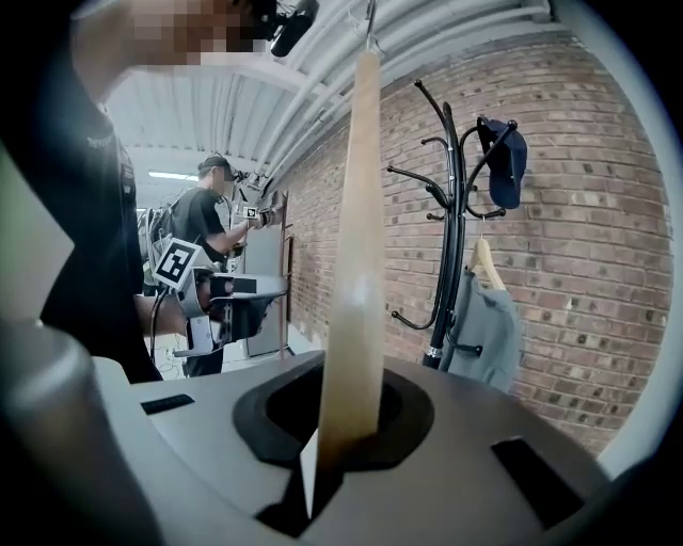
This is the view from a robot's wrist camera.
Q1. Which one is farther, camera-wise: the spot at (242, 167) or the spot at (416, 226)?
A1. The spot at (242, 167)

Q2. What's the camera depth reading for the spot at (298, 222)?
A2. 180.9 centimetres

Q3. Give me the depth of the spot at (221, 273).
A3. 18.9 centimetres

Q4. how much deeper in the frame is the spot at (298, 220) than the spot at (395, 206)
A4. 98.8 centimetres

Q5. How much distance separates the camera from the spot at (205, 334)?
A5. 16.1 centimetres

